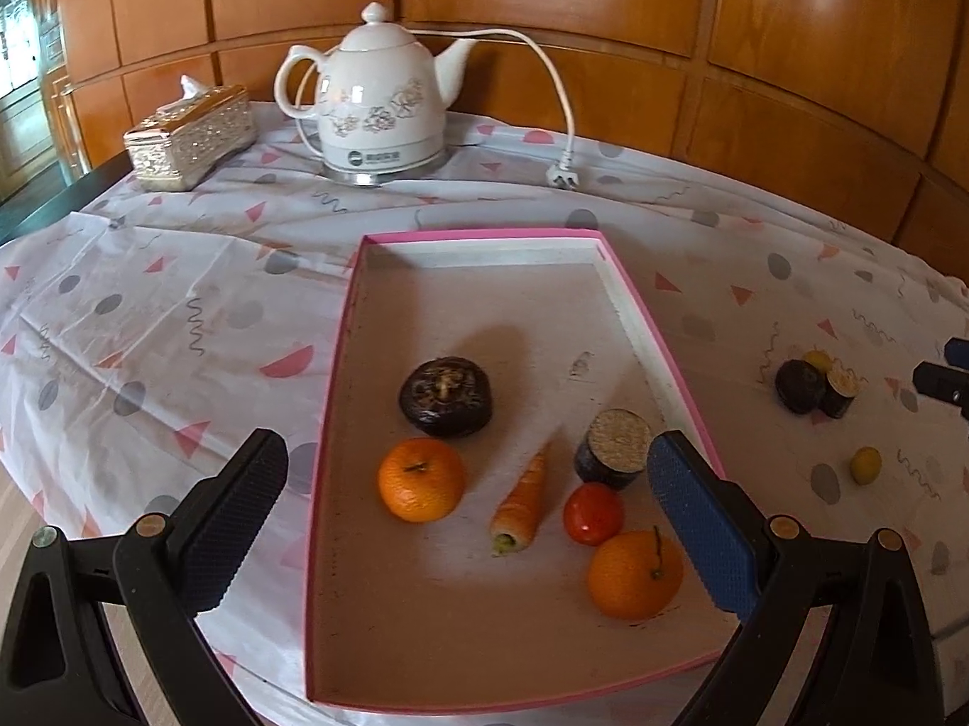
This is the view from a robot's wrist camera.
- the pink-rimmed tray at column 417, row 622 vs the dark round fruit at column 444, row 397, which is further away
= dark round fruit
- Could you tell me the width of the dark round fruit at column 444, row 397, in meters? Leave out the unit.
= 0.046
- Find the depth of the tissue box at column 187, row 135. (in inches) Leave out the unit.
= 17.4
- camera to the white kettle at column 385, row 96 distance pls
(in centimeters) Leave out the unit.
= 39.6
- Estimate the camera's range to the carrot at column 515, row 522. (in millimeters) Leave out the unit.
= 167
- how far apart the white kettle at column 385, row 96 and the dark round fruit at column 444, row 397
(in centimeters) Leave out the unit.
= 32.1
